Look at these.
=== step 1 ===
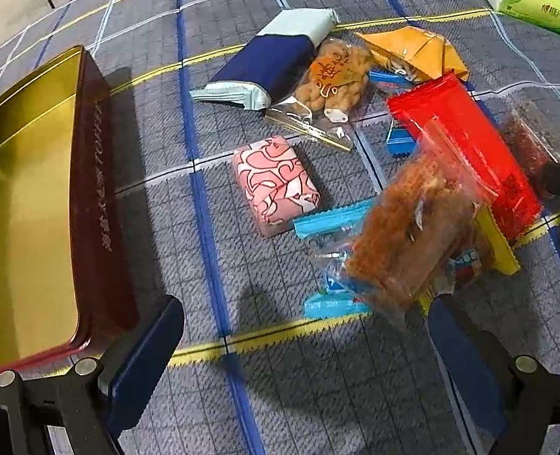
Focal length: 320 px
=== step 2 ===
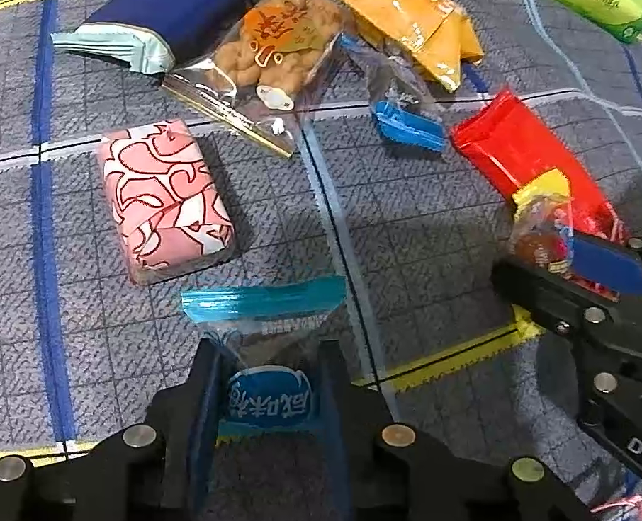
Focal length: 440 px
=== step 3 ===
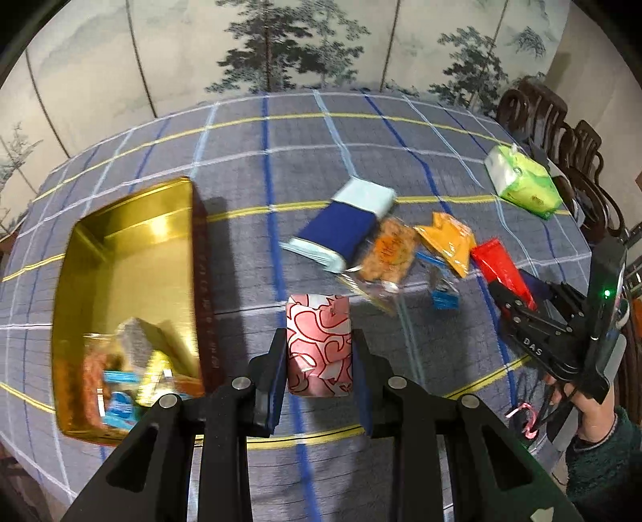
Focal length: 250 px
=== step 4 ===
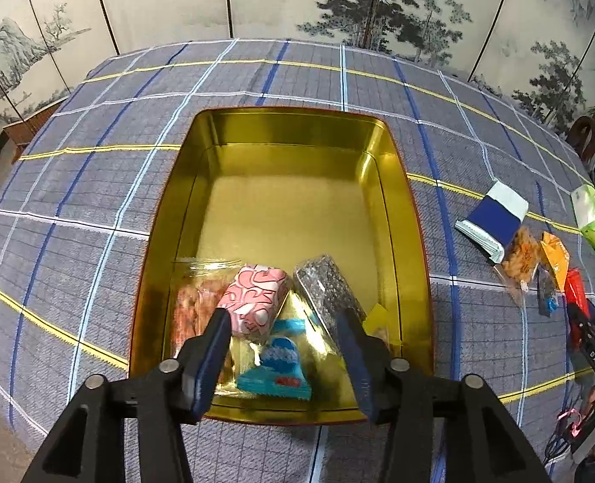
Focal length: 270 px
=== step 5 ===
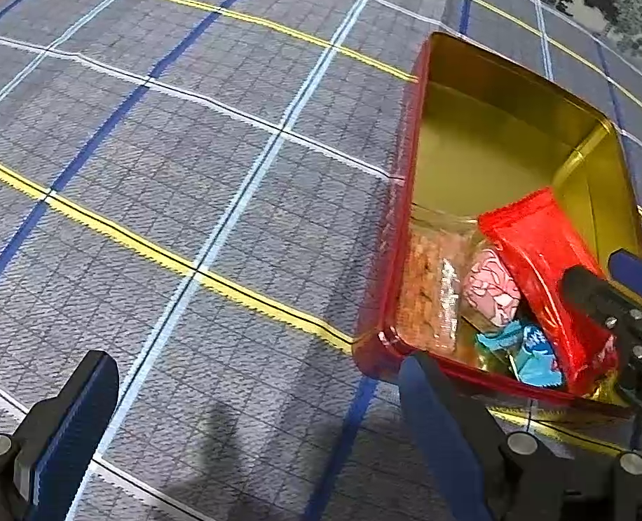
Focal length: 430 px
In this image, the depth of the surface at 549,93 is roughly 29.0 centimetres.
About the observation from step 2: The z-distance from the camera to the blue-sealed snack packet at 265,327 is 11.0 centimetres.
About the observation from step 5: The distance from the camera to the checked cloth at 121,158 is 23.4 centimetres.
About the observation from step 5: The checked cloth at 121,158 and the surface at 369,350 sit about 18.0 centimetres from each other.
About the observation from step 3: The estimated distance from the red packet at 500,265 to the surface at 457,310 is 8.2 centimetres.
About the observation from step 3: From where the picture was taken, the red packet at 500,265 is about 22.1 centimetres away.
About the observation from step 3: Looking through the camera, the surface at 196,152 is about 30.4 centimetres away.
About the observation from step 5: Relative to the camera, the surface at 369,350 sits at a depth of 19.2 centimetres.
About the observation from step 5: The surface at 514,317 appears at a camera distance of 22.5 centimetres.
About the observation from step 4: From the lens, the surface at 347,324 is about 10.0 centimetres away.
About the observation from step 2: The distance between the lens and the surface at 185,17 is 14.5 centimetres.
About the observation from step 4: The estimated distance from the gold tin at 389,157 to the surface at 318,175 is 6.9 centimetres.
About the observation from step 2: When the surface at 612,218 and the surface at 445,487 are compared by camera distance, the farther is the surface at 612,218.
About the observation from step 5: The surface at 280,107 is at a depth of 27.5 centimetres.
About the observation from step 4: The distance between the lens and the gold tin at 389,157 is 21.2 centimetres.
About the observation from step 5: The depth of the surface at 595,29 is 81.9 centimetres.
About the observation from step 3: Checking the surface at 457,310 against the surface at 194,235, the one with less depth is the surface at 194,235.
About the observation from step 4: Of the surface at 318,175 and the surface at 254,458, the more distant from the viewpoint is the surface at 318,175.
